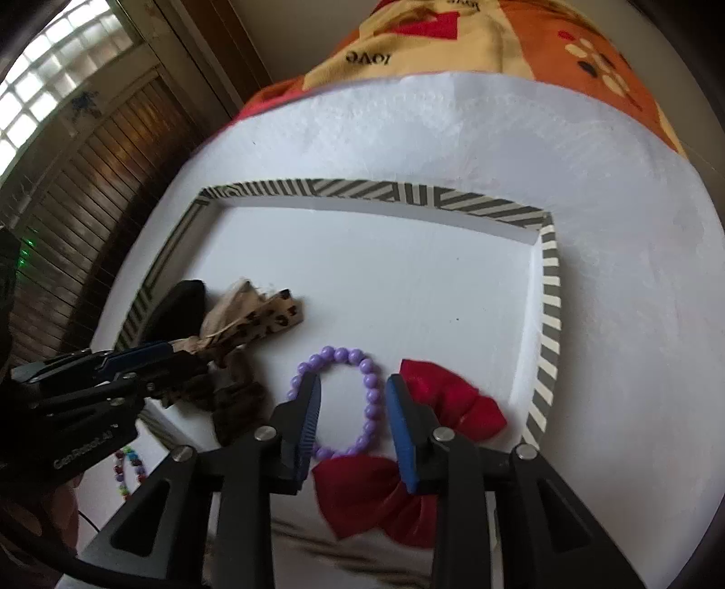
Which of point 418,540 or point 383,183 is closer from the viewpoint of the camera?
point 418,540

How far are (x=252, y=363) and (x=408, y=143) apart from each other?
21.5 cm

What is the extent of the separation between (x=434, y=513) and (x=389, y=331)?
0.11 metres

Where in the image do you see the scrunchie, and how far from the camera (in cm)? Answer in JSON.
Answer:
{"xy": [236, 403], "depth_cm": 15.8}

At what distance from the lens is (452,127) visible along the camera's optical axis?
0.604 feet

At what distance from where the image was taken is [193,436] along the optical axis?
0.578 feet

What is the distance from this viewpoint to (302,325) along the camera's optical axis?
192mm

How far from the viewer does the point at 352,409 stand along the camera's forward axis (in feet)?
0.52

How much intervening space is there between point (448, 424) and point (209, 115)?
70.6cm

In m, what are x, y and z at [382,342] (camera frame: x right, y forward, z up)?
(0.020, 0.172, -0.020)

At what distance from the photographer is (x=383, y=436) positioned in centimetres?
14.6

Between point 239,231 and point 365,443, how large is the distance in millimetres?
224

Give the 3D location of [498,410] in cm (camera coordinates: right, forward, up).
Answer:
(7.2, 11.5, -4.9)

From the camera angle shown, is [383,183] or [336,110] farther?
[336,110]

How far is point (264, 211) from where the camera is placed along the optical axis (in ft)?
0.84

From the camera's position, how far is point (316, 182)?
0.672 feet

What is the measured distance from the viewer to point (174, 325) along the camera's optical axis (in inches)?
7.57

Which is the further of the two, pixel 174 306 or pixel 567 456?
pixel 174 306
